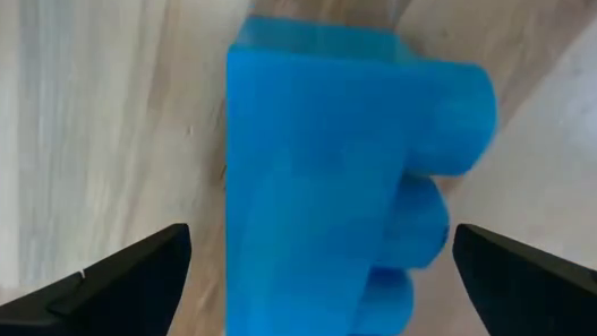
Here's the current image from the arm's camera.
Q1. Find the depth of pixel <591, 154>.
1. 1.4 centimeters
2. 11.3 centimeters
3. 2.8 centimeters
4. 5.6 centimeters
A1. 2

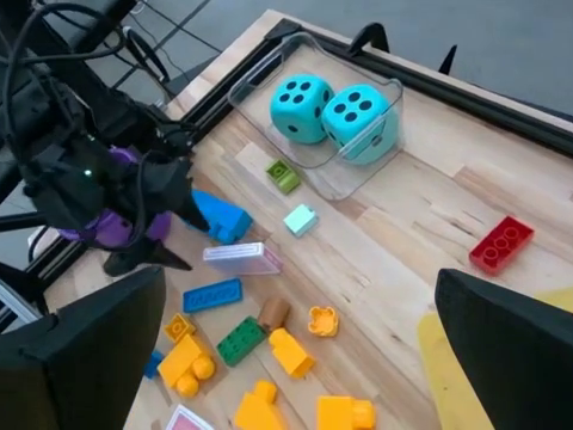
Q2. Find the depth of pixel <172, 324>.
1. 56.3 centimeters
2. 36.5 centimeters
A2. 1

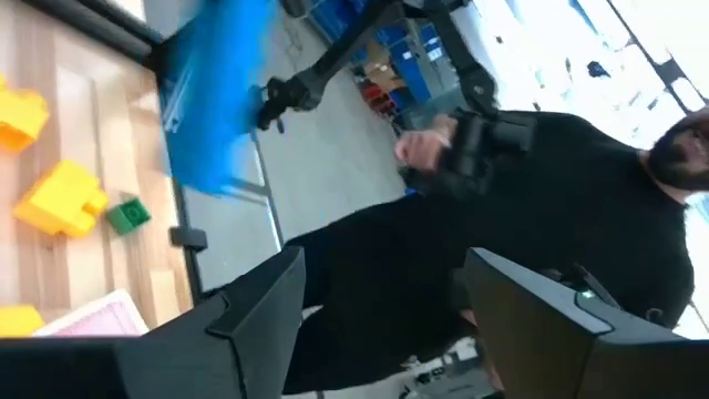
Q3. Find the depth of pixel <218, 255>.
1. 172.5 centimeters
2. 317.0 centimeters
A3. 1

